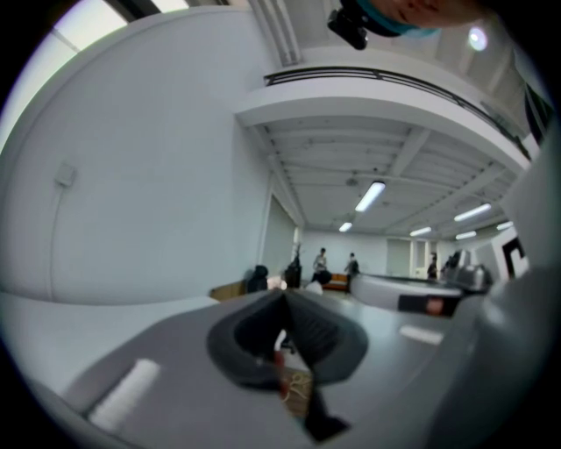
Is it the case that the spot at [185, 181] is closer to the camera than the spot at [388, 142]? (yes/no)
Yes
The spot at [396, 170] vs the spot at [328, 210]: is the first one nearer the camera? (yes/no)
Yes
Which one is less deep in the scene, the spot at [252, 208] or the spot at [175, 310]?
The spot at [175, 310]
